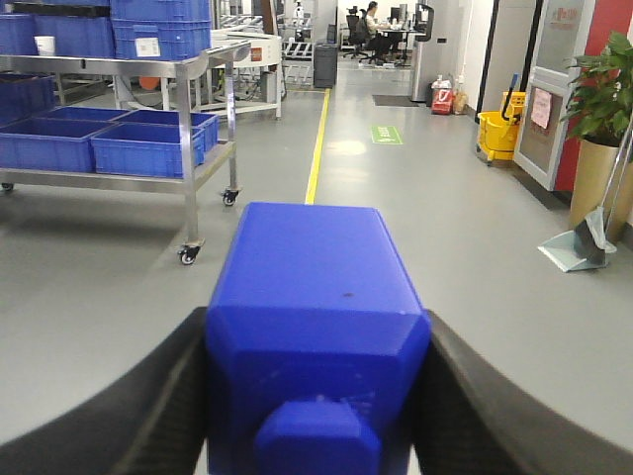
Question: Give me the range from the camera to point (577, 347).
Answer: 1.76 meters

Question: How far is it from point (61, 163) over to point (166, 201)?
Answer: 0.79 meters

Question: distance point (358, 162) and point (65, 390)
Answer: 2.64 meters

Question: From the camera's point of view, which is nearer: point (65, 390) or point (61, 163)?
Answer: Point (65, 390)

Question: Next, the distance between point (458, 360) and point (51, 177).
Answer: 2.32 meters

